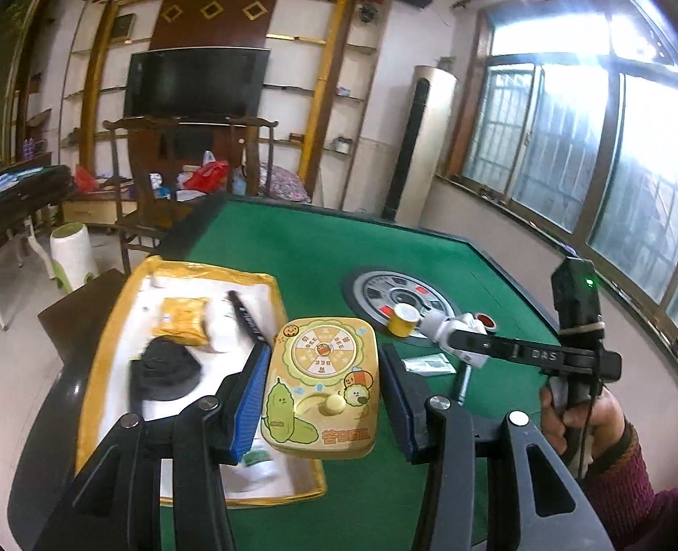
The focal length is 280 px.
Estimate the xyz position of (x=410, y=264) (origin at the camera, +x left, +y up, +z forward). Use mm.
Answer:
(-163, 26, 620)

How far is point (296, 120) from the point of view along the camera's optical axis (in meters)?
2.00

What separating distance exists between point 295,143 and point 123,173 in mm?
1633

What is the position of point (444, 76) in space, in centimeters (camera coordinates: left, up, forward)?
(-80.1, 146.1, 154.8)

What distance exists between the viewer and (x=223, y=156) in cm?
198.4

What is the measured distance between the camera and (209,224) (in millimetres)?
563

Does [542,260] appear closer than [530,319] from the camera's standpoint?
No

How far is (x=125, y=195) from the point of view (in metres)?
1.64

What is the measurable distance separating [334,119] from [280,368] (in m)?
2.34

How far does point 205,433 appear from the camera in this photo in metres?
0.06

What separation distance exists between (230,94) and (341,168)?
111.5 cm

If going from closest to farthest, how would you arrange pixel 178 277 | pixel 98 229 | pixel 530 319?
pixel 178 277, pixel 530 319, pixel 98 229

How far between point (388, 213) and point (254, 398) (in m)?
2.20

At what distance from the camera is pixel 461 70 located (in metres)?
1.64

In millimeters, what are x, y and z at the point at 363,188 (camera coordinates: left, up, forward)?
(-221, 777, 2393)

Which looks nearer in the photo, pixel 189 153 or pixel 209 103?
pixel 209 103

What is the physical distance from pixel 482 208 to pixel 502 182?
31.8cm

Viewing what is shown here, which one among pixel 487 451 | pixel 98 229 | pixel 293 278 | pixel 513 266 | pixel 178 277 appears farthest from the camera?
pixel 98 229

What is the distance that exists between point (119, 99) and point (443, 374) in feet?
9.35

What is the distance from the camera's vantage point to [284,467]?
0.19m

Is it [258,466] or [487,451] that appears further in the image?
[258,466]

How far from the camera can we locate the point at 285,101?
1.90 m

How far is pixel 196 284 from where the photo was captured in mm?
333
